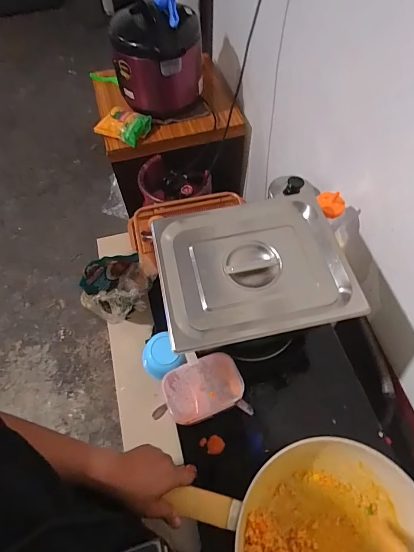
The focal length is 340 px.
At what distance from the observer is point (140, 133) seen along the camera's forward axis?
1195 millimetres

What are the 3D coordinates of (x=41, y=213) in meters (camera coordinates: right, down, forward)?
(-0.850, -0.322, 1.757)

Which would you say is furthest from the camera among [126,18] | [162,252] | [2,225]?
[2,225]

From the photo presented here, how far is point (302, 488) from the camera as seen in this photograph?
553mm

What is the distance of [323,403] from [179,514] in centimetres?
33.3

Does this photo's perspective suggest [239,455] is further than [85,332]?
No

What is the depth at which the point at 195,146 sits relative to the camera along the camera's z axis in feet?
4.15

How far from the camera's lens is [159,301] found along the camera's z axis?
0.79m

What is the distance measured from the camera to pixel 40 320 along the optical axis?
1470 mm

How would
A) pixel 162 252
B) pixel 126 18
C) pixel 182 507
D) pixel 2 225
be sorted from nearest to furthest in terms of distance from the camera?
pixel 182 507 → pixel 162 252 → pixel 126 18 → pixel 2 225

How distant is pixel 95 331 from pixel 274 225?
41.44 inches

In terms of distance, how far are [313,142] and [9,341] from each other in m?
1.40

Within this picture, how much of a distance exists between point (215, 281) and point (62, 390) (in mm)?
1040

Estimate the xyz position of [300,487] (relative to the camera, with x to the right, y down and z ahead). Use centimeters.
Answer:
(15.1, 34.2, 55.4)

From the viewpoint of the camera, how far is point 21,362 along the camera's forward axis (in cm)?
139.7

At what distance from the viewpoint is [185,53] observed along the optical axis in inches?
41.05

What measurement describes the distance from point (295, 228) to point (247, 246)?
105mm

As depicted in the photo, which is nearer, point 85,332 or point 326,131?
point 326,131

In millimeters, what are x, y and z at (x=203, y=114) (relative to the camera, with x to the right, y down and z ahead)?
(-12, -585, 1239)

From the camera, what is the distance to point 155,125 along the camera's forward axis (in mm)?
1241

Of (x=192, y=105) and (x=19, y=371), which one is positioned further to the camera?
(x=19, y=371)

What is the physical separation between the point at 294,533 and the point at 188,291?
16.06 inches

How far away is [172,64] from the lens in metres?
1.08
